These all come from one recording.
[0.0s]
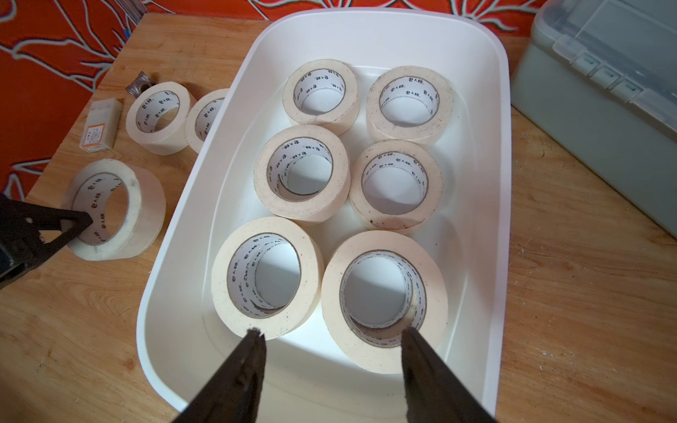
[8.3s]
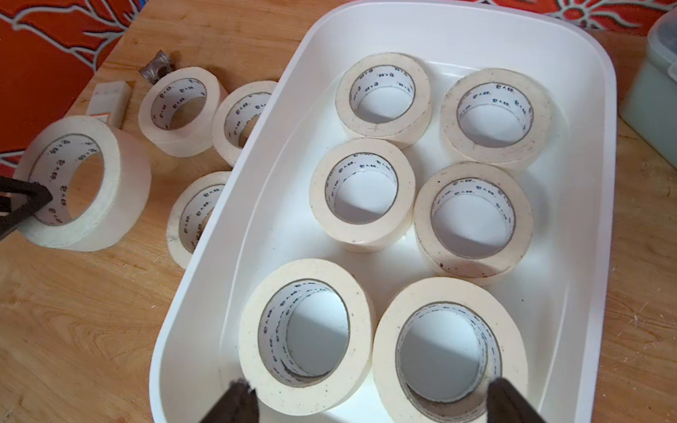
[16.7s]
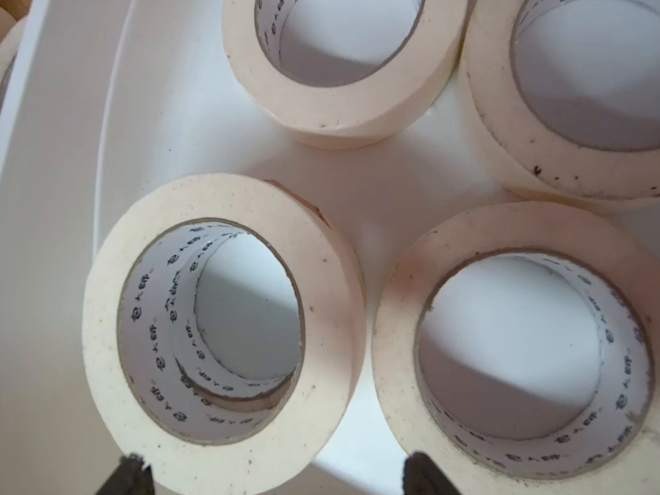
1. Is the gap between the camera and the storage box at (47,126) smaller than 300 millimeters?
yes
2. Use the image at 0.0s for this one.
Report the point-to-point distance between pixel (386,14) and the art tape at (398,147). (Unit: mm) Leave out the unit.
175
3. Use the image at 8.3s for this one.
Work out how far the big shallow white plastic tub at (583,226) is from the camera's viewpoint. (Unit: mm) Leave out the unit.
296
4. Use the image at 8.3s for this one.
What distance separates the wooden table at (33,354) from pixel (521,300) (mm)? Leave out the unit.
551
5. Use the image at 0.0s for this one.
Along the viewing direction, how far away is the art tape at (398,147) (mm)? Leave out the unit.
312
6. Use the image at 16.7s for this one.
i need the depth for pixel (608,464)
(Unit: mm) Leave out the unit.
171
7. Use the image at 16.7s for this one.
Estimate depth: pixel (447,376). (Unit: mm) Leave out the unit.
215
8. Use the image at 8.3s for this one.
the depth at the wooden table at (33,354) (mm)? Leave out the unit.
458
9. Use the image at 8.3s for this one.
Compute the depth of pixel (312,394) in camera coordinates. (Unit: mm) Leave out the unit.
290
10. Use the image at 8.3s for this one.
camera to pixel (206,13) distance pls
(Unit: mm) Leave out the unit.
633
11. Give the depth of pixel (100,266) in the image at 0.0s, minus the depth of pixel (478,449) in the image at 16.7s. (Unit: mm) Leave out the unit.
180
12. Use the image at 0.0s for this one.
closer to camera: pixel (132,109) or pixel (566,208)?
pixel (566,208)
